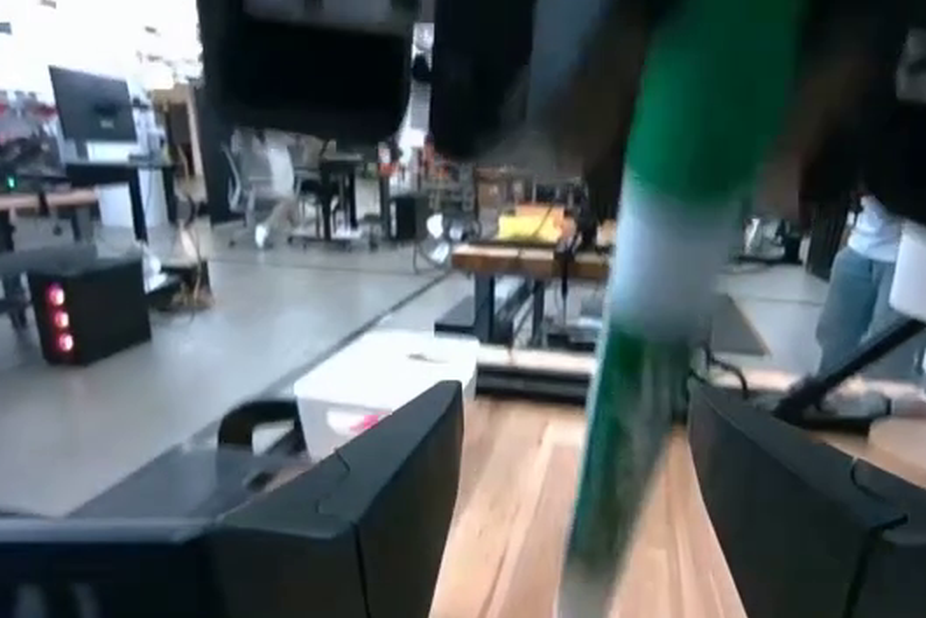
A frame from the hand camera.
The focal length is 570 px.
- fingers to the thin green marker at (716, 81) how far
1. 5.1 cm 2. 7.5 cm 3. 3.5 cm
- 2
